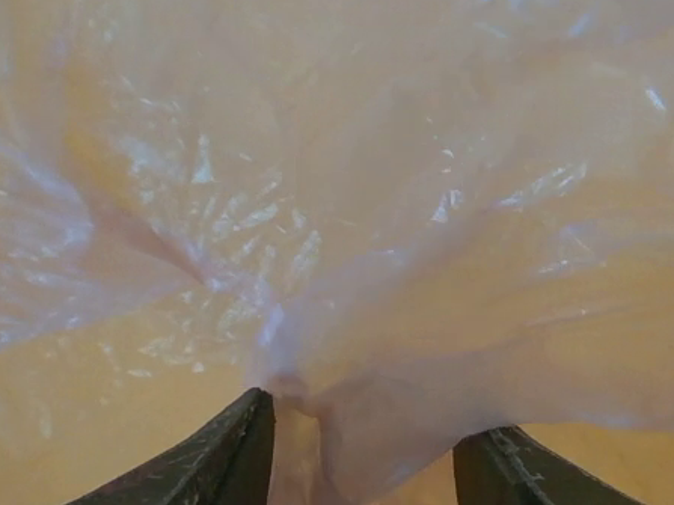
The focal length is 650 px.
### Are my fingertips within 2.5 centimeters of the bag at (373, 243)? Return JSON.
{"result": false}

